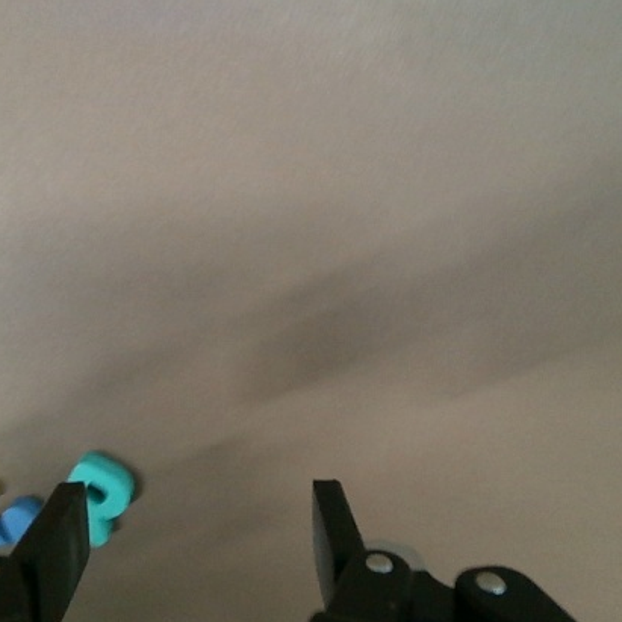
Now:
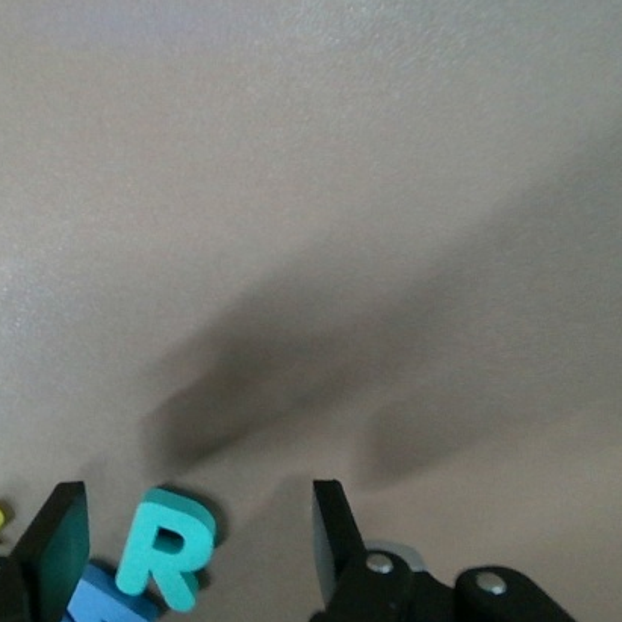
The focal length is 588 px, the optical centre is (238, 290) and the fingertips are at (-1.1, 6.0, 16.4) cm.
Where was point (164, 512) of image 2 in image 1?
[94, 473]
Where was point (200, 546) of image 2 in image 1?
[118, 501]
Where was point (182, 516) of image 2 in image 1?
[108, 478]
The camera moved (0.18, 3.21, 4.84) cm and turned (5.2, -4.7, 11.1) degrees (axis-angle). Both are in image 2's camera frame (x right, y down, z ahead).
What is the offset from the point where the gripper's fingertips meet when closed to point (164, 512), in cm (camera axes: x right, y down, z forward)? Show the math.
Match in image 1: (94, 473)
Lens distortion: small
With the camera's turn undone = (94, 473) rotated by (-5.2, 4.7, -11.1) degrees = (184, 551)
Parallax in y = 551 − 512 = 39 px
Pixels from centre = 551 − 290 = 261 px
Depth = (focal length × move down − pixels from centre × move ahead) / parallax = (588 × 3.21 − 261 × 4.84) / 39 = (1887.48 − 1263.24) / 39 = 624.24 / 39 = 16.0 cm
Right of the camera = (x − centre x) × depth / focal length = (164 − 238) × 16.0 / 588 = -2.0 cm
Down from the camera = (y − centre y) × depth / focal length = (512 − 290) × 16.0 / 588 = 6.0 cm
From the fingertips = (right, down, depth) − fingertips = (-2.0, 6.0, 16.0) − (-1.1, 6.0, 16.4) = (-0.9, 0.0, -0.4) cm
Would closing now pinch that exact spot? yes
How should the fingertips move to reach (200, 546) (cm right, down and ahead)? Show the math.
Match in image 1: (118, 501)
Lens distortion: small
With the camera's turn undone = (118, 501) rotated by (-5.2, 4.7, -11.1) degrees = (213, 576)
Parallax in y = 576 − 546 = 30 px
Pixels from centre = 576 − 290 = 286 px
Depth = (focal length × move down − pixels from centre × move ahead) / parallax = (588 × 3.21 − 286 × 4.84) / 30 = (1887.48 − 1384.24) / 30 = 503.24 / 30 = 16.8 cm
Right of the camera = (x − centre x) × depth / focal length = (200 − 238) × 16.8 / 588 = -1.1 cm
Down from the camera = (y − centre y) × depth / focal length = (546 − 290) × 16.8 / 588 = 7.3 cm
From the fingertips = (right, down, depth) − fingertips = (-1.1, 7.3, 16.8) − (-1.1, 6.0, 16.4) = (0.0, 1.3, 0.4) cm
Would closing now pinch that exact spot? maybe
